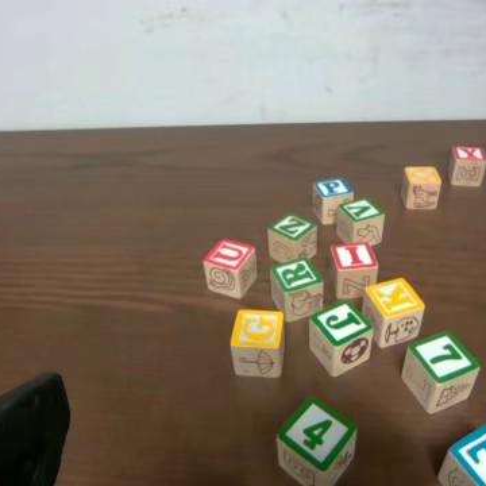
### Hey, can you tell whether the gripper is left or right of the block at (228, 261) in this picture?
right

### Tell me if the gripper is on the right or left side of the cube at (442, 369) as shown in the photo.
left

